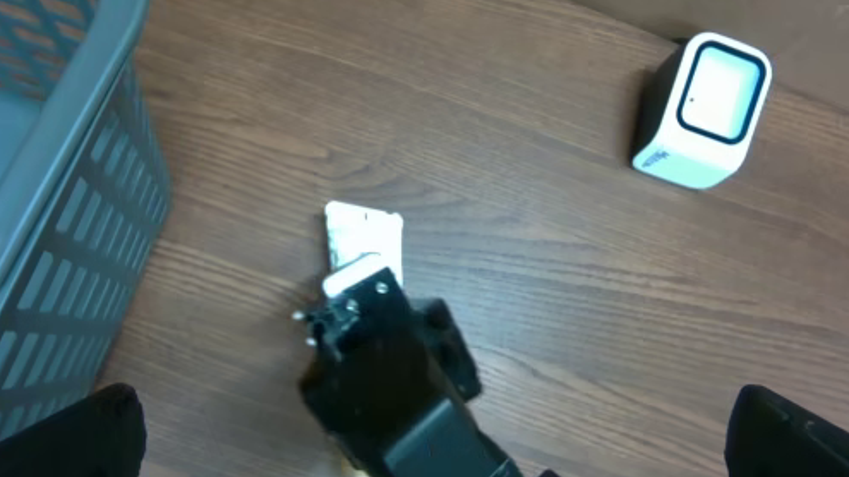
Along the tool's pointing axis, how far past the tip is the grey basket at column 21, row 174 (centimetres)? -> The grey basket at column 21, row 174 is 11.1 cm ahead.
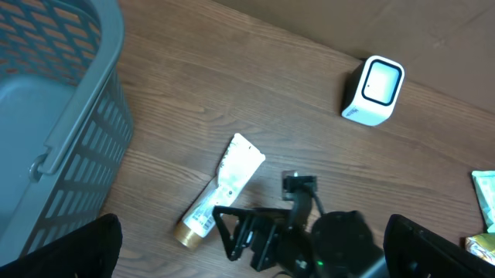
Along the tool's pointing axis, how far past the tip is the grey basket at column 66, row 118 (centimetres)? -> The grey basket at column 66, row 118 is 11.1 cm ahead.
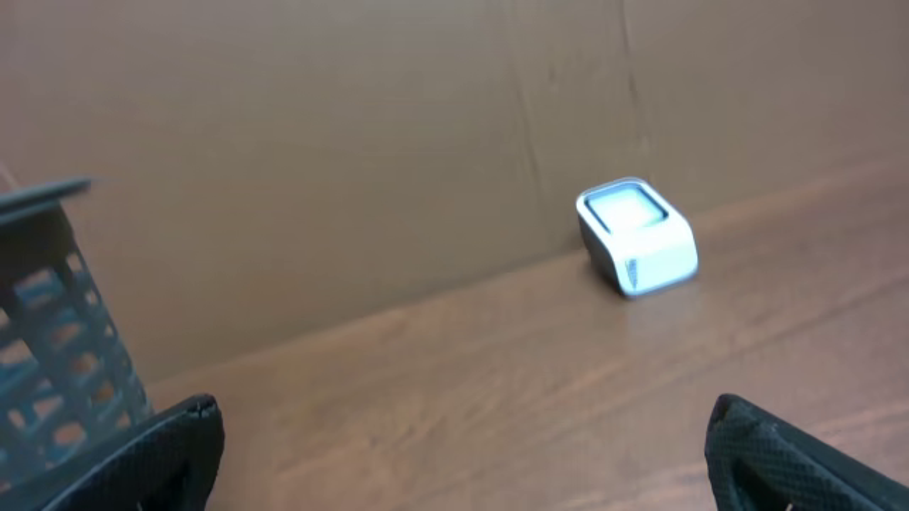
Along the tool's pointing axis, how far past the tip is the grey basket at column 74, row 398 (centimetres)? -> The grey basket at column 74, row 398 is 10.5 cm ahead.
